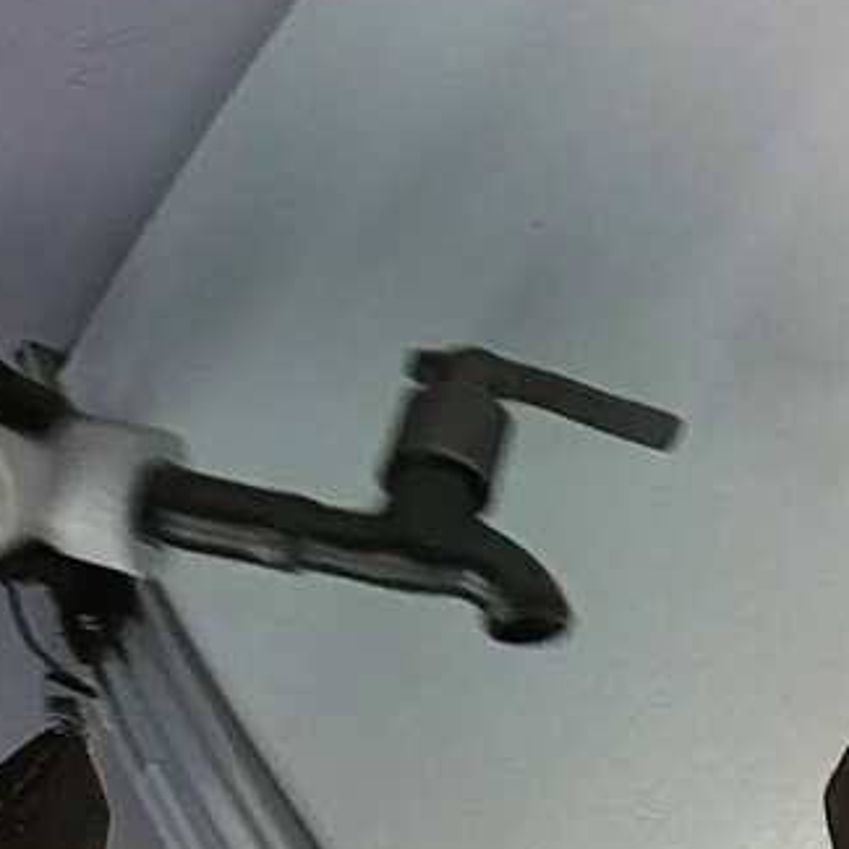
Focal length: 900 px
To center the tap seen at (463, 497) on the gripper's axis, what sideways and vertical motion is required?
Left: 0.2 centimeters, down: 3.2 centimeters
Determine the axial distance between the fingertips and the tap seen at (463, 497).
10.2 centimeters
